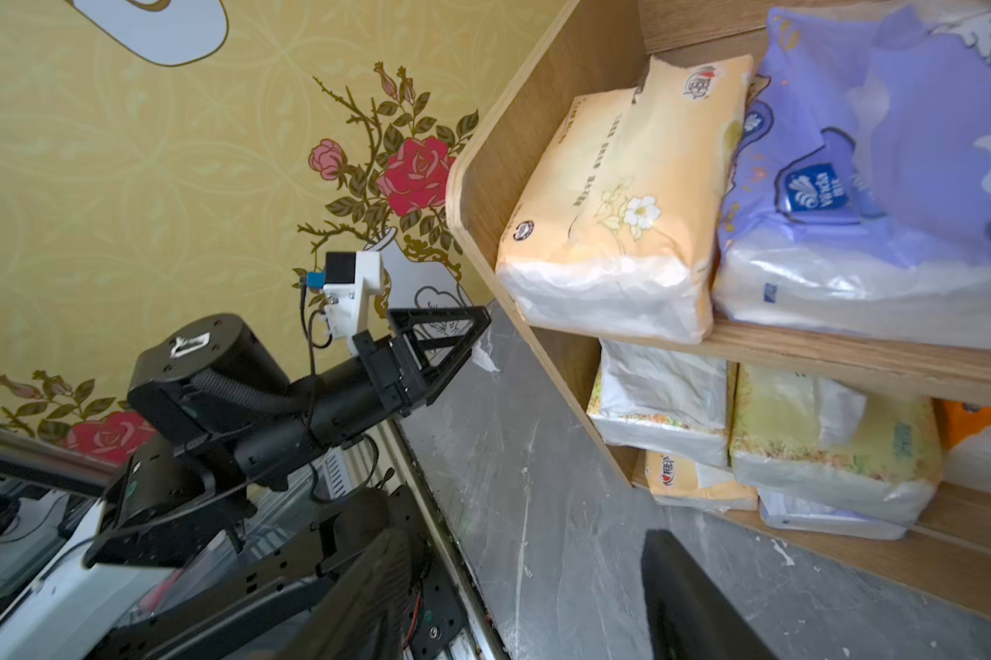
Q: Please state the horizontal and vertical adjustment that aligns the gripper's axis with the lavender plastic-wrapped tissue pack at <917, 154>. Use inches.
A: Right 5.2 in, then up 3.0 in.
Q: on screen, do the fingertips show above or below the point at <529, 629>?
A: Above.
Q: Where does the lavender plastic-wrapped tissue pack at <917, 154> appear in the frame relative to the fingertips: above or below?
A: Above.
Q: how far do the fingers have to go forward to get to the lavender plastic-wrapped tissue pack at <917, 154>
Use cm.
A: Around 8.1 cm.
